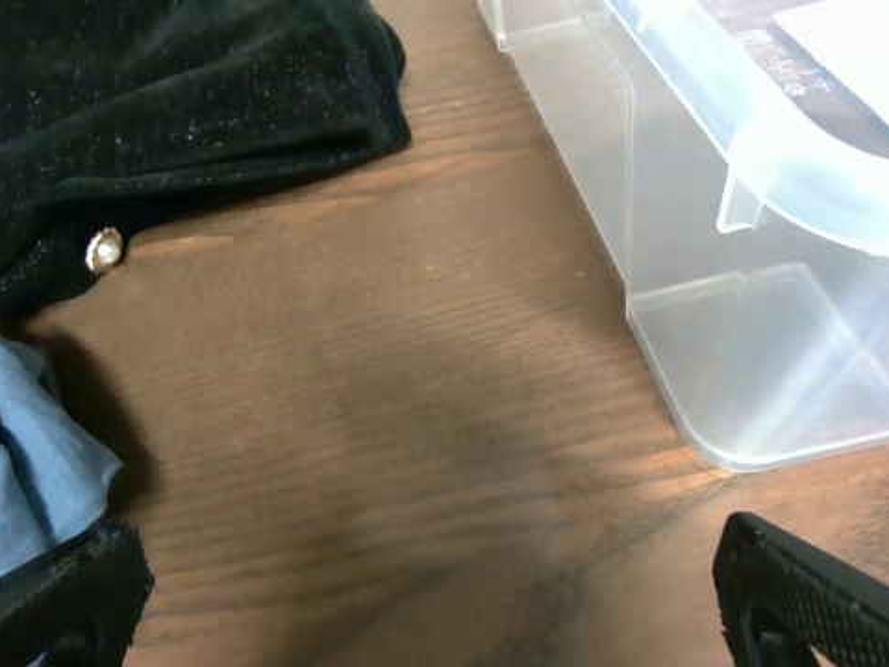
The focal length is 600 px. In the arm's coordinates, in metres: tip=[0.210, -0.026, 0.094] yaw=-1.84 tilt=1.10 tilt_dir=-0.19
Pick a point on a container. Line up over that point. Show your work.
Container: at (804, 197)
Going straight down, the gripper lands at: (463, 654)
Gap right in the picture ≈ 0.072 m
Gap up in the picture ≈ 0.053 m
Picture right, in the arm's axes = (cos(yaw), sin(yaw)) = (cos(-1.84), sin(-1.84)) = (-0.266, -0.964)
Picture up, in the arm's axes = (-sin(yaw), cos(yaw)) = (0.964, -0.266)
Move = gap right · picture right + gap up · picture up = 0.072 · (-0.266, -0.964) + 0.053 · (0.964, -0.266) = (0.032, -0.084) m
Target = tip + move = (0.210, -0.026) + (0.032, -0.084) = (0.242, -0.110) m
Distance to move = √(0.032² + (-0.084)²) = 0.090 m
Lined up before moving (within 0.02 m)? 0.090 ≥ 0.02, so no
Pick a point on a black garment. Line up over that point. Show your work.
Black garment: at (104, 108)
Going straight down, the gripper lands at: (463, 654)
Gap right in the picture ≈ -0.149 m
Gap up in the picture ≈ 0.213 m
Picture right, in the arm's axes = (cos(yaw), sin(yaw)) = (cos(-1.84), sin(-1.84)) = (-0.266, -0.964)
Picture up, in the arm's axes = (-sin(yaw), cos(yaw)) = (0.964, -0.266)
Move = gap right · picture right + gap up · picture up = -0.149 · (-0.266, -0.964) + 0.213 · (0.964, -0.266) = (0.245, 0.087) m
Target = tip + move = (0.210, -0.026) + (0.245, 0.087) = (0.455, 0.061) m
Distance to move = √(0.245² + 0.087²) = 0.260 m
Lined up before moving (within 0.02 m)? 0.260 ≥ 0.02, so no
